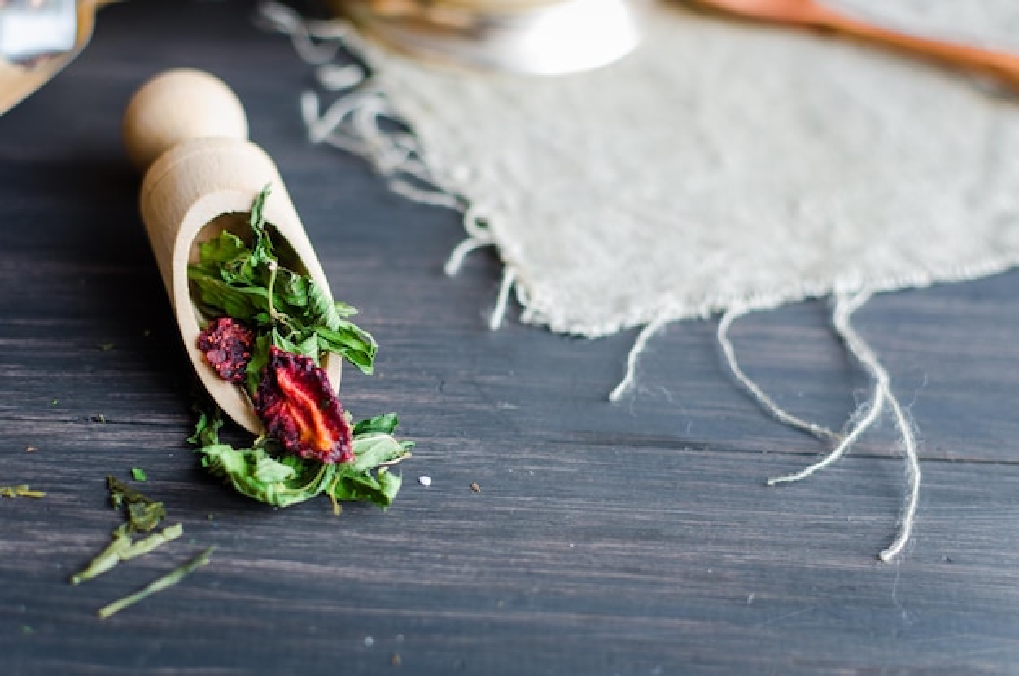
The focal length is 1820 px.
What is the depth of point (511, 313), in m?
0.38
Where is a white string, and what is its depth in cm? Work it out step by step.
Position in the image: (894, 406)
Endpoints: (855, 295), (907, 543)
Span in pixels = √((907 - 855)² + (543 - 295)²) = 253 px
Real span ≈ 5.2 cm
Depth = focal length · real span / span in pixels = 1820 · 5.2 / 253 = 37.4 cm
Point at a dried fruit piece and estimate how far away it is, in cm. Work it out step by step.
Position in the image: (303, 409)
Endpoints: (269, 349), (339, 461)
Span in pixels = √((339 - 269)² + (461 - 349)²) = 132 px
Real span ≈ 2.4 cm
Depth = focal length · real span / span in pixels = 1820 · 2.4 / 132 = 33.1 cm
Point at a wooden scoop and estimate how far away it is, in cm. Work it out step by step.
Position in the image: (209, 199)
Endpoints: (173, 72), (261, 430)
Span in pixels = √((261 - 173)² + (430 - 72)²) = 369 px
Real span ≈ 7.1 cm
Depth = focal length · real span / span in pixels = 1820 · 7.1 / 369 = 35.0 cm
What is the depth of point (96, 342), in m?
0.36
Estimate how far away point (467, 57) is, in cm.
46.2
